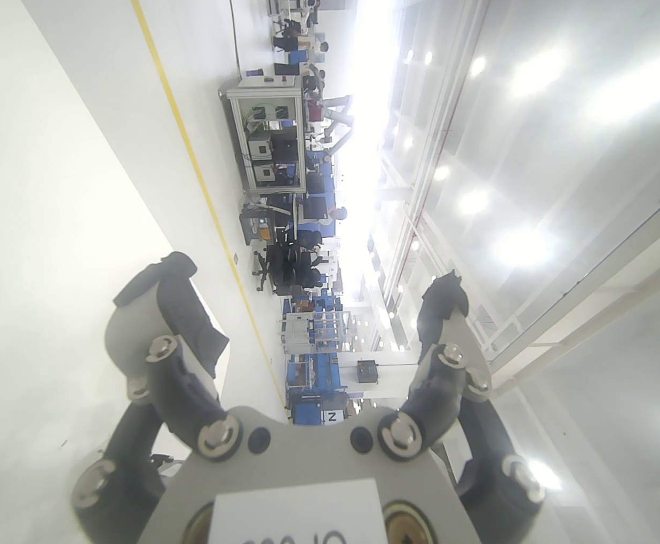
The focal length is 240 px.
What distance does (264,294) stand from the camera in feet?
14.11

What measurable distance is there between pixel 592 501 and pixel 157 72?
279.98 inches

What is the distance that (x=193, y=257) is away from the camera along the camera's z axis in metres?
1.93

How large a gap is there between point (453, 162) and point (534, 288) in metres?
3.13

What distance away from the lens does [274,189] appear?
3375 millimetres

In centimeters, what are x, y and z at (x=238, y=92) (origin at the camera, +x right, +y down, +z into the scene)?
(-103.5, -200.6, 260.2)

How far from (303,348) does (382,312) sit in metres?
2.95

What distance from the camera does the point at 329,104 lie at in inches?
135.42

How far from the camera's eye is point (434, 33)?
207.87 inches

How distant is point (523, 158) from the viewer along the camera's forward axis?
4.19 metres

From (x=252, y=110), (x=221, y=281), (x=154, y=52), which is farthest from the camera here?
(x=252, y=110)

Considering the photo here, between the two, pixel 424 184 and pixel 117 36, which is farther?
pixel 424 184

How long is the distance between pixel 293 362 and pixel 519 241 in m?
5.51

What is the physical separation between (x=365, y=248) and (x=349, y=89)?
405.2 centimetres

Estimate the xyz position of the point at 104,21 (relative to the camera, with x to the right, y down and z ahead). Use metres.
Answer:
(-1.176, -1.298, 1.162)

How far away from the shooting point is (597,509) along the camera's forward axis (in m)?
3.60

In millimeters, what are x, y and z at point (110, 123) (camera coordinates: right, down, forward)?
(-1160, -781, 1184)

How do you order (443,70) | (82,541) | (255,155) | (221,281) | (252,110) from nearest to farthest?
(82,541) < (221,281) < (252,110) < (255,155) < (443,70)

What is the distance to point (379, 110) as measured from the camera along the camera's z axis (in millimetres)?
6047

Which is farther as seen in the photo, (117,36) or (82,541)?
(117,36)

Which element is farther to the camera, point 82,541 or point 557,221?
point 557,221

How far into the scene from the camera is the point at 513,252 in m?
4.56

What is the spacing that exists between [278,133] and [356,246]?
4507 mm
